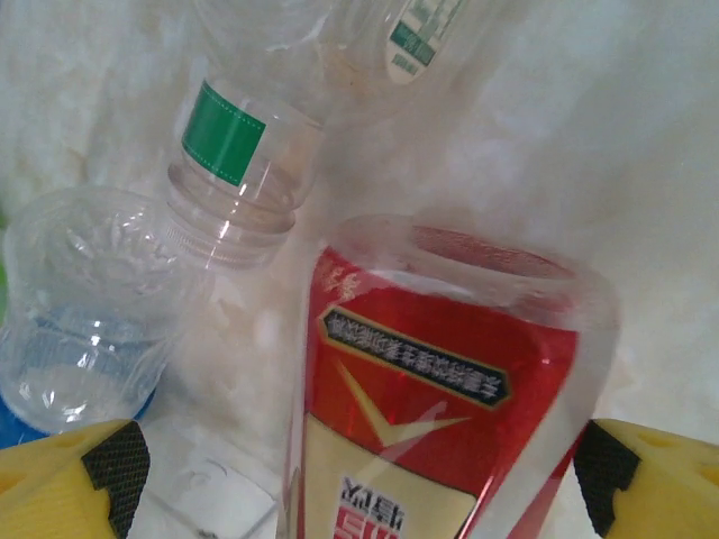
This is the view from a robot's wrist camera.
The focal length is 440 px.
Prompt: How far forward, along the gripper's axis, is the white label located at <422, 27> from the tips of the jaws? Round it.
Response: About 5 cm

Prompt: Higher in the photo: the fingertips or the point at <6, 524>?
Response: The fingertips

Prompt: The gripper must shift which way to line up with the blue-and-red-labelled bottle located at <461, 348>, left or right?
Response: Right

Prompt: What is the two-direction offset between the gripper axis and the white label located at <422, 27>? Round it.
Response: Right by 1 cm, up by 8 cm

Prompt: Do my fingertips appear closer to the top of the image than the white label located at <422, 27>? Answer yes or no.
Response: No

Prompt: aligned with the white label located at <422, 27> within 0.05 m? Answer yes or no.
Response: No

